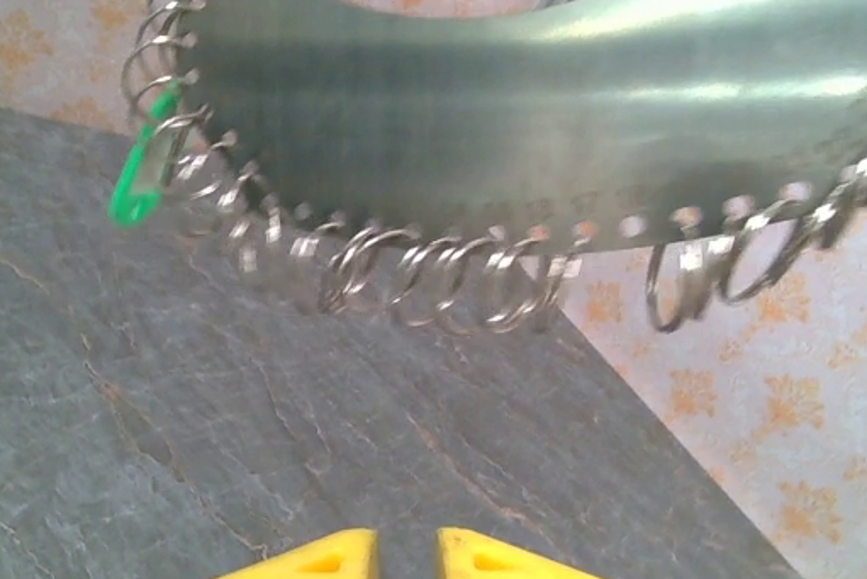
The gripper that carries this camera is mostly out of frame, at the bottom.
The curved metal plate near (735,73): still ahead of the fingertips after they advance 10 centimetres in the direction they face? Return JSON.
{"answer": false}

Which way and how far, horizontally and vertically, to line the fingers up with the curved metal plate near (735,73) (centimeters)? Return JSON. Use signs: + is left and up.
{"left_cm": -5.9, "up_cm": 5.9}

